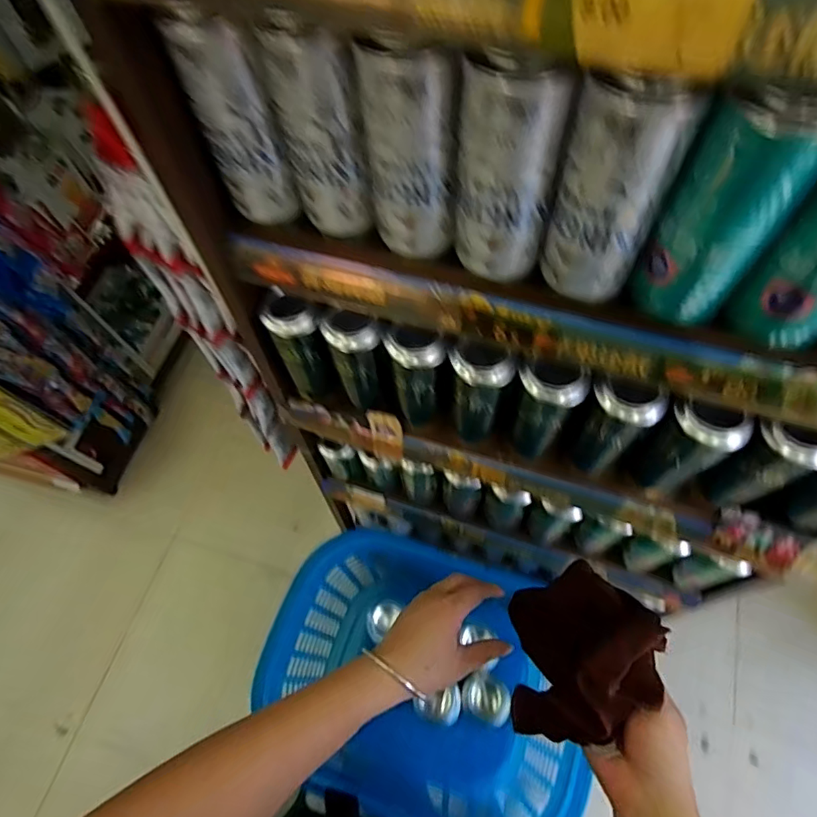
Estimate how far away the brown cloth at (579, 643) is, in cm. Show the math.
Edges: (583, 560), (583, 747)
Actual size ≈ 15.6 cm
Apparent size = 747 - 560 = 187 px
Focal length ≈ 520 px
Depth = focal length · actual size / apparent size = 520 · 15.6 / 187 = 43.4 cm
